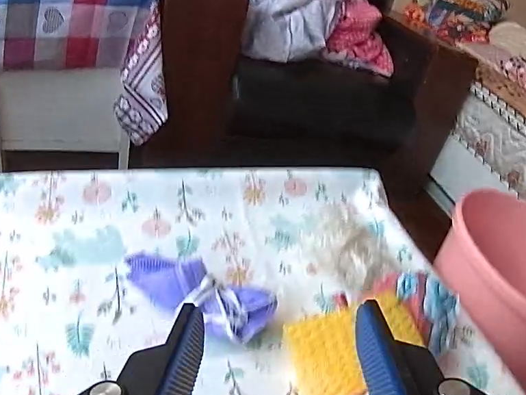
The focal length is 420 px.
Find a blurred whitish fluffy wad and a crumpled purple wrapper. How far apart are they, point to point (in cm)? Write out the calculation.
Blurred whitish fluffy wad: at (348, 243), depth ≈ 31.7 cm
Crumpled purple wrapper: at (211, 298), depth ≈ 25.9 cm
Gap across the image ≈ 9.9 cm
Depth gap = 31.7 - 25.9 = 5.8 cm
Distance = √(gap across the image² + depth gap²) = √(9.9² + 5.8²) = 11.5 cm
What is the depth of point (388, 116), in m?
1.157
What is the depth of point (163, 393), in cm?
7.8
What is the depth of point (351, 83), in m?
1.136
